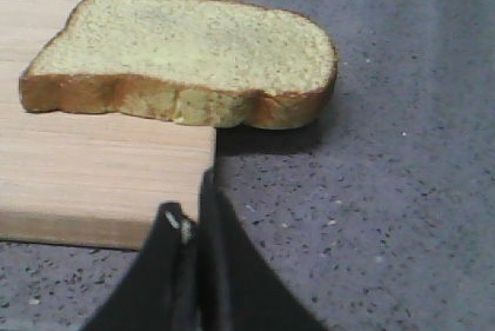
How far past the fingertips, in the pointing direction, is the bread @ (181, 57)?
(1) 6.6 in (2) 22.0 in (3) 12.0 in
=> 1
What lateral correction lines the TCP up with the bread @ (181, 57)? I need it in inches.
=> 0.2 in left
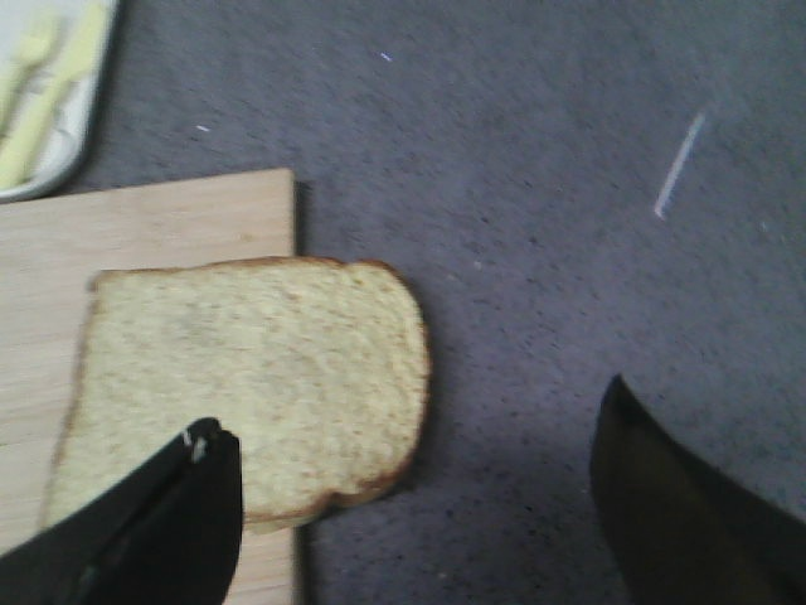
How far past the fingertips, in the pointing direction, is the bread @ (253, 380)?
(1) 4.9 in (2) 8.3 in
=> 1
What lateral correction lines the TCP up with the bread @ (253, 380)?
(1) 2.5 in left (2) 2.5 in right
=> 1
